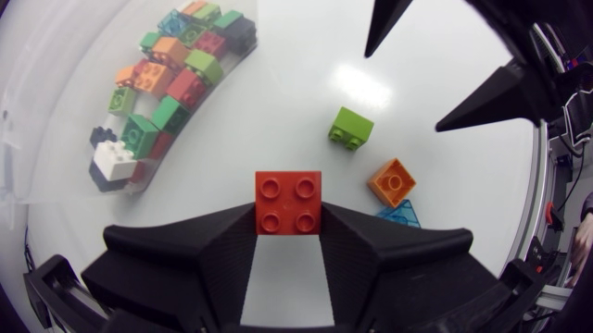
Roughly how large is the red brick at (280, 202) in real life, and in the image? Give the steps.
Real size ~ 3.1 cm
Edges: (255, 202), (321, 202)
Apparent size = 321 - 255 = 66 px
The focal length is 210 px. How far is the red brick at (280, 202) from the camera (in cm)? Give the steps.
Depth = focal length * real size / apparent size = 210 * 3.1 / 66 = 9.9 cm
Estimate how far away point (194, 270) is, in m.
0.039
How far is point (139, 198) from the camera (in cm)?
19.2
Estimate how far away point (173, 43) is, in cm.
12.1
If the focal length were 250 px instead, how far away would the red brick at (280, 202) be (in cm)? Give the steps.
Depth = focal length * real size / apparent size = 250 * 3.1 / 66 = 11.7 cm
